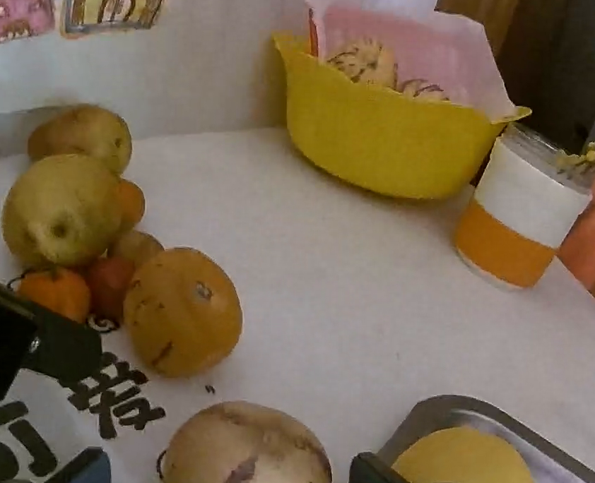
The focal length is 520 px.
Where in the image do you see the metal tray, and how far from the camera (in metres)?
(562, 468), 0.204 metres

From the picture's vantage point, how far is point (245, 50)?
42.8 centimetres

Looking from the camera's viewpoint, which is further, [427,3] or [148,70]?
[427,3]

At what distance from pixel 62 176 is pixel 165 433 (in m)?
0.11

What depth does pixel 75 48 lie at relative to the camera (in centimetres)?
29.6

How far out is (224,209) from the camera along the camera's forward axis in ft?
1.07

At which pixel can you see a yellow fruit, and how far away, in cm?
(466, 464), 13.7 cm

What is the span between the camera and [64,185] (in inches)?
7.78

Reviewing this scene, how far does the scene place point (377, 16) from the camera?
396mm

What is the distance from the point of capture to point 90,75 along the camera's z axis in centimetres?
31.8

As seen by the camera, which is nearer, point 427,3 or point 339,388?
point 339,388

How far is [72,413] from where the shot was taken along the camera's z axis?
0.533 ft

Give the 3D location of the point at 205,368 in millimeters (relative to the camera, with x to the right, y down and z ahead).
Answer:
(-33, 46, 188)

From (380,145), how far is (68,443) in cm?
29.3

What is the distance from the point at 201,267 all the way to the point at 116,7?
0.21m

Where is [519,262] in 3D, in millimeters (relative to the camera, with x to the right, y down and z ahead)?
(162, 10, 362)

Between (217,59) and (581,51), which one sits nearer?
(217,59)

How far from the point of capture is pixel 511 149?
35.0 centimetres

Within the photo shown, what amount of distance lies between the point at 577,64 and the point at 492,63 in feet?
0.96

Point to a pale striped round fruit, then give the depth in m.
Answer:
(250,478), 0.125 m
